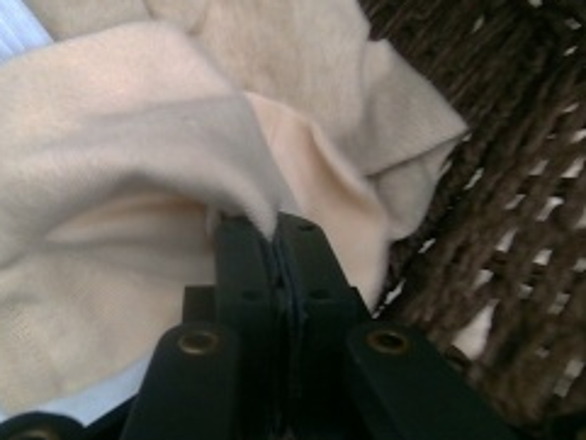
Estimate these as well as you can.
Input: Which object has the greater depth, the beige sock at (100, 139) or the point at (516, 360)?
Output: The point at (516, 360)
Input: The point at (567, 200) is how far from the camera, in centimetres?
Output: Roughly 15.1cm
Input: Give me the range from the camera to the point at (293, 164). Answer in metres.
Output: Roughly 0.143m
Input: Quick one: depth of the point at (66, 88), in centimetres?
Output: Roughly 10.1cm
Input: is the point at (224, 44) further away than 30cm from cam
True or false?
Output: False
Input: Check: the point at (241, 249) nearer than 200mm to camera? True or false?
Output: True
